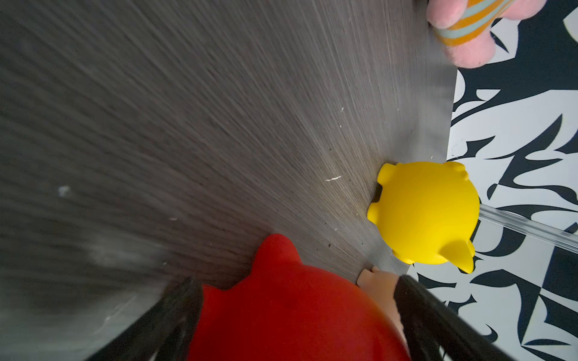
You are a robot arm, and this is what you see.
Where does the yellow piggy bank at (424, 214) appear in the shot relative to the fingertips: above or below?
above

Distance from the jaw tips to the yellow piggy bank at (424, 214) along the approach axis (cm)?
10.5 centimetres

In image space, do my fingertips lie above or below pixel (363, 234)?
below

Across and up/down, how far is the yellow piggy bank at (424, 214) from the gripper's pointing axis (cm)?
right by 13.3 centimetres; down by 4.1 centimetres

